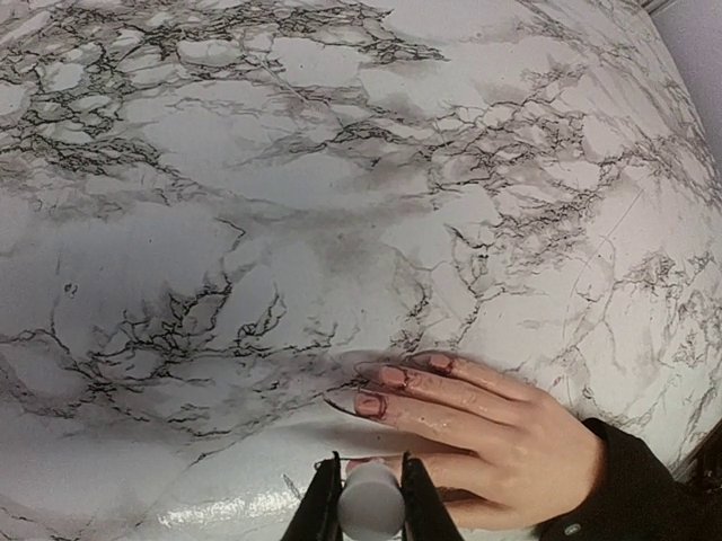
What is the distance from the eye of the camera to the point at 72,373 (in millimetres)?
140

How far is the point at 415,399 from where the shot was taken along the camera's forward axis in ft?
0.58

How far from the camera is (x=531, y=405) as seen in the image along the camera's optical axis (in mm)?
187

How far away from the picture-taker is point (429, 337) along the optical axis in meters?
0.20

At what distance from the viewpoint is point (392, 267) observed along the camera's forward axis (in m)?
0.20

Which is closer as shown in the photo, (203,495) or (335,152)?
(203,495)

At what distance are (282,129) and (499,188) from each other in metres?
0.14

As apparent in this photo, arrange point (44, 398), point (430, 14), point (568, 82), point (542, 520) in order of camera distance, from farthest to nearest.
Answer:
1. point (568, 82)
2. point (430, 14)
3. point (542, 520)
4. point (44, 398)

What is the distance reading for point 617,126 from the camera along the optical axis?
31.1 centimetres

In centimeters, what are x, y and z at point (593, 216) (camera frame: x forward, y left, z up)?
(26.7, -18.1, 4.9)

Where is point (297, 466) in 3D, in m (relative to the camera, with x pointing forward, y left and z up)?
(0.168, 0.035, -0.091)

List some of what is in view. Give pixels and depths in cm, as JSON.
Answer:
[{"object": "small pale round cap", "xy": [370, 504], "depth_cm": 6.9}, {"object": "nails", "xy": [372, 404], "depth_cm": 15.5}]

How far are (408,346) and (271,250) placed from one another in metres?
0.09

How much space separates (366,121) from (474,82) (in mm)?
100

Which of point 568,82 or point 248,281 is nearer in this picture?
point 248,281

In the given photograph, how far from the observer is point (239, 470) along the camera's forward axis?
0.522 ft

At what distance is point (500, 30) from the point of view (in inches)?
10.75

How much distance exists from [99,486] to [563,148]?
378mm
